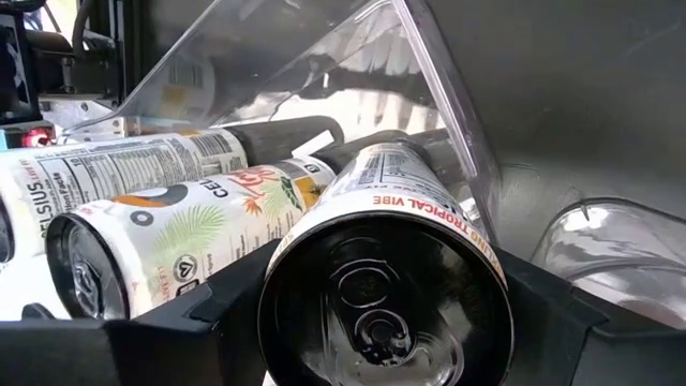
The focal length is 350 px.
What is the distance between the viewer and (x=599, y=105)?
0.554ft

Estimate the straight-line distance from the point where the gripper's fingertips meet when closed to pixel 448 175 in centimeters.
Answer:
12.2

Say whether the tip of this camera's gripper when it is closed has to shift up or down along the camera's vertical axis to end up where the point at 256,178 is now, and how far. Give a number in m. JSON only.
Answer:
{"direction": "up", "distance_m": 0.029}

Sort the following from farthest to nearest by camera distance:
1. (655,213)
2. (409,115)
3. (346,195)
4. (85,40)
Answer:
(85,40) > (409,115) > (655,213) > (346,195)

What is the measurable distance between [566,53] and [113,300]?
23.1 cm

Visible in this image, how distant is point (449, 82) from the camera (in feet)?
0.658

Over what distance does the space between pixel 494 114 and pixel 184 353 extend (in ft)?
0.626

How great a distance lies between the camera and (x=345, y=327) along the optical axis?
7.9 cm

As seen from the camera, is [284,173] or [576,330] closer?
[576,330]

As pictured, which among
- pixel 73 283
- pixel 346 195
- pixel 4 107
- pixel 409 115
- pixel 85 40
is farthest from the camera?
pixel 85 40

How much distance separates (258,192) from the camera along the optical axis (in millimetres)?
183

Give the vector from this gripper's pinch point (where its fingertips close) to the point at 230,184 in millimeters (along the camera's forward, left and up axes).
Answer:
(68, 69, 25)

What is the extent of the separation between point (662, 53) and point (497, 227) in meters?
0.111

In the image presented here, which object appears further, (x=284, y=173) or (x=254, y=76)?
(x=254, y=76)

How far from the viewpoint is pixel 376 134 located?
23.5cm

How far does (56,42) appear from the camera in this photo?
282 millimetres

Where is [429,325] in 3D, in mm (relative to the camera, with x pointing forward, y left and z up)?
(77, -18, -29)

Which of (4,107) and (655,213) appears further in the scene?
(4,107)

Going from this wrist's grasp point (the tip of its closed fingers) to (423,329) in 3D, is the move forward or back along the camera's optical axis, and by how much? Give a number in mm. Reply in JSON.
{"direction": "back", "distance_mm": 33}

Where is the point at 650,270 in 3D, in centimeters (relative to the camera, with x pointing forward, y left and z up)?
(17.6, -15.6, -3.8)

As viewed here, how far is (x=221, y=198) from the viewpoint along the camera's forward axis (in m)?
0.167

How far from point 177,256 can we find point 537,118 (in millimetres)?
188

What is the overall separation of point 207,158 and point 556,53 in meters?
0.219

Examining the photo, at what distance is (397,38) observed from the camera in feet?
0.693

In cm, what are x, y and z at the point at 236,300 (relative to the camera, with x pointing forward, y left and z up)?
(6.7, 2.1, -2.0)

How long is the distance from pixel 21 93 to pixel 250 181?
0.752ft

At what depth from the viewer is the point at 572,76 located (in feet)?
0.561
